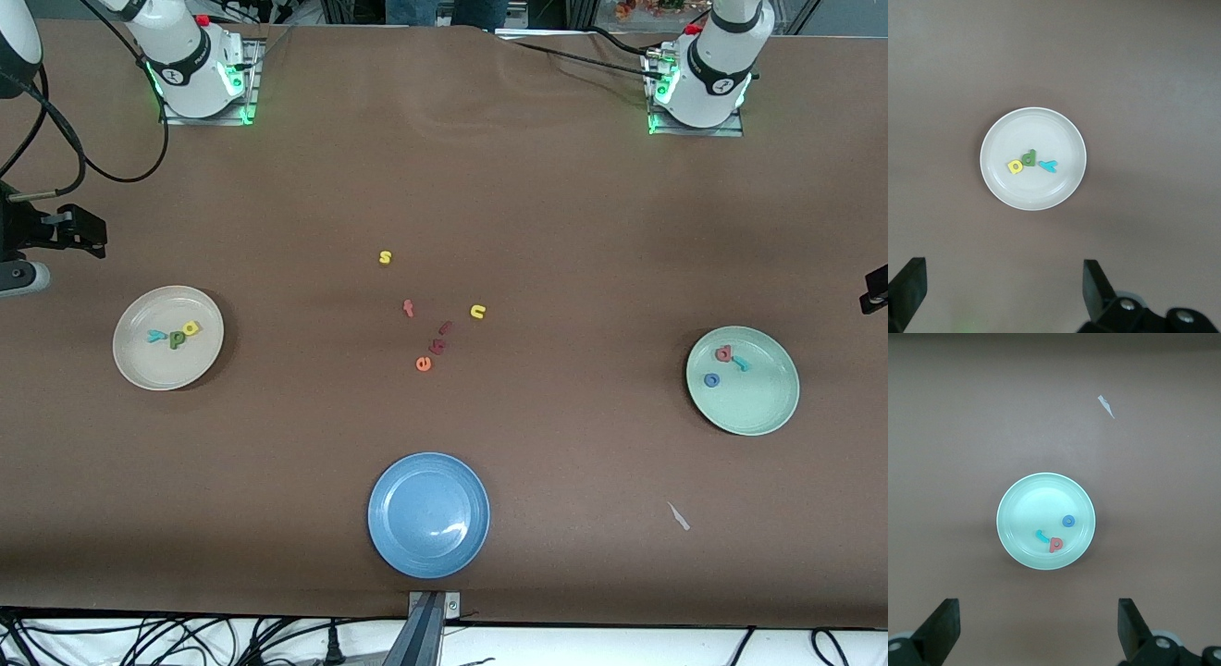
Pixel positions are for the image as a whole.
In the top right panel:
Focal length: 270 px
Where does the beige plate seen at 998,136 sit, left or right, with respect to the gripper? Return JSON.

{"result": "left"}

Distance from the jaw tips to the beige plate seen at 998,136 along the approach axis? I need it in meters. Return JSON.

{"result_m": 0.349}

